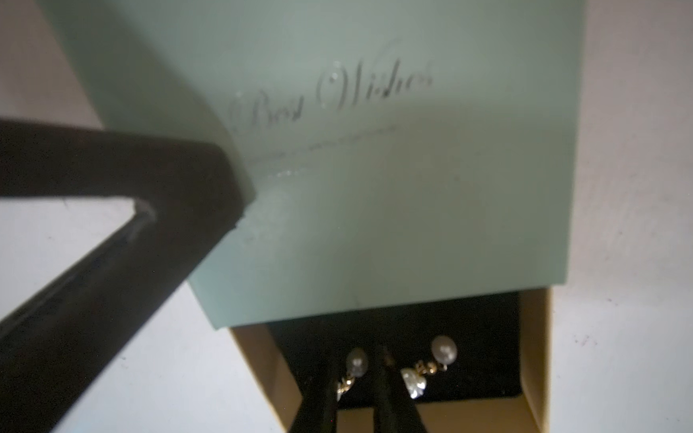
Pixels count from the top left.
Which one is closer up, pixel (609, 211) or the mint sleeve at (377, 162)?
mint sleeve at (377, 162)
